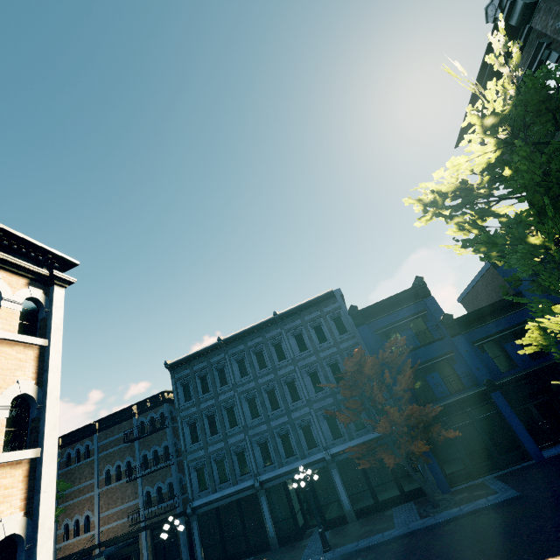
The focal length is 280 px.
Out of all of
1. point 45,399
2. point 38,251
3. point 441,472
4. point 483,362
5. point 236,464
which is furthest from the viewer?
point 236,464

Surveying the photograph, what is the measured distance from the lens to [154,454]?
22297 mm

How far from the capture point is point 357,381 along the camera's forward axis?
17984mm

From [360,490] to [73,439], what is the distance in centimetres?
2423

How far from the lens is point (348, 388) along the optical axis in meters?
17.7

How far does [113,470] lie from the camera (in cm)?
2258

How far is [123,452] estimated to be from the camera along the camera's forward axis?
22.9 meters

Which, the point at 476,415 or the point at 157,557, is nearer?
the point at 476,415

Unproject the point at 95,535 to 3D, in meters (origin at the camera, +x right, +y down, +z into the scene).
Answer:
(-13.72, 19.07, 20.86)

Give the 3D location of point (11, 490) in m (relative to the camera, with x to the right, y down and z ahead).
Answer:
(-5.09, 4.00, 5.32)

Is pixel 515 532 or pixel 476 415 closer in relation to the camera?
pixel 515 532

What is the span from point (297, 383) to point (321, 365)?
2177 mm

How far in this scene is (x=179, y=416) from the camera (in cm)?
2161

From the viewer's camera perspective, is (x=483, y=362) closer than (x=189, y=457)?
Yes

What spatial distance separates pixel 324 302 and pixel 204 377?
1132 cm

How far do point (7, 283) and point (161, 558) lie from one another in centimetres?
2303

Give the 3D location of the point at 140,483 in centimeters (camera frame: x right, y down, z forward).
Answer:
(-1067, 1555, 2141)

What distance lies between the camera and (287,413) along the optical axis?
19422 mm

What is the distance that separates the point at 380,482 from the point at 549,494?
7.97 meters

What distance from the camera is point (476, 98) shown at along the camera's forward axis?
1248cm

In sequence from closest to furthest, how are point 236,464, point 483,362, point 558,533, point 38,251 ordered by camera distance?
point 38,251
point 558,533
point 483,362
point 236,464

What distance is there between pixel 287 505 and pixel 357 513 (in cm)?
423

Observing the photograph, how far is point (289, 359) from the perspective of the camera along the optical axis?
68.8 feet
